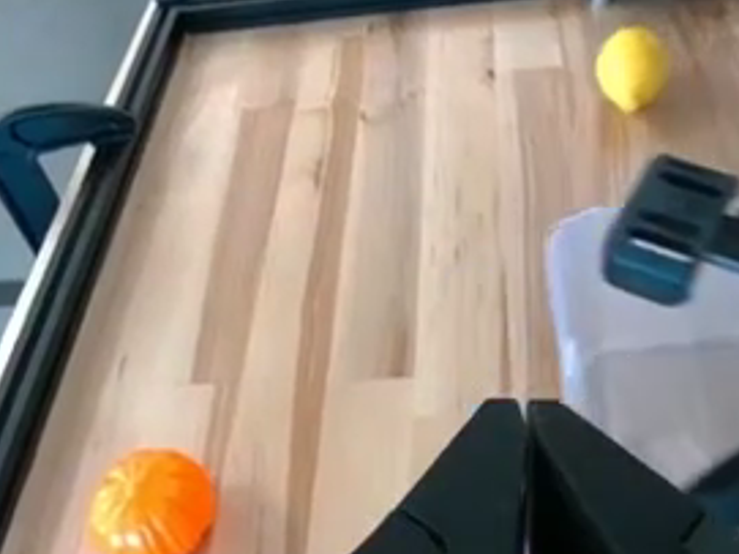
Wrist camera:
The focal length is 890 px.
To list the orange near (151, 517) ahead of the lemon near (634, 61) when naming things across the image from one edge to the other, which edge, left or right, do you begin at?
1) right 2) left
2) left
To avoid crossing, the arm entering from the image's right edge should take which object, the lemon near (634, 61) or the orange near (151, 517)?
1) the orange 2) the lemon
2) the lemon
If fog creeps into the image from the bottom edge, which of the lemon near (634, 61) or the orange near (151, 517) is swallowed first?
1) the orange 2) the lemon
1) the orange
